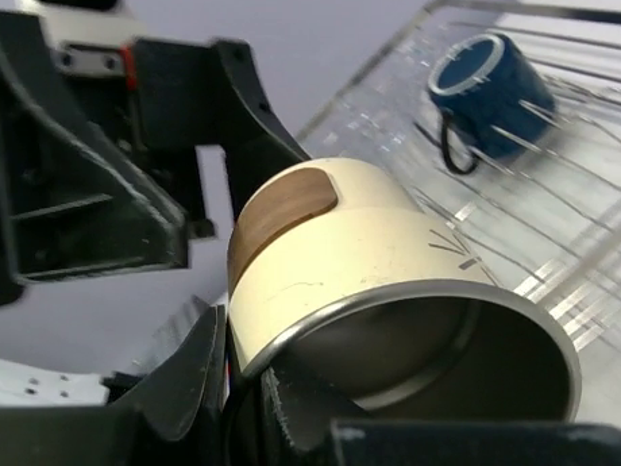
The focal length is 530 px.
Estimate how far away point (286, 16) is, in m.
0.654
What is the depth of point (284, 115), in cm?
70.9
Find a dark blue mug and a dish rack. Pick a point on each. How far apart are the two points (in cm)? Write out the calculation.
Dark blue mug: at (483, 84), depth ≈ 45.1 cm
Dish rack: at (564, 219), depth ≈ 44.4 cm
Offset in the image plane ≈ 13.3 cm
Depth offset = 45.1 - 44.4 = 0.7 cm
Total distance = √(offset in the image plane² + depth offset²) = √(13.3² + 0.7²) = 13.3 cm
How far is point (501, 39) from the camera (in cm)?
45.7
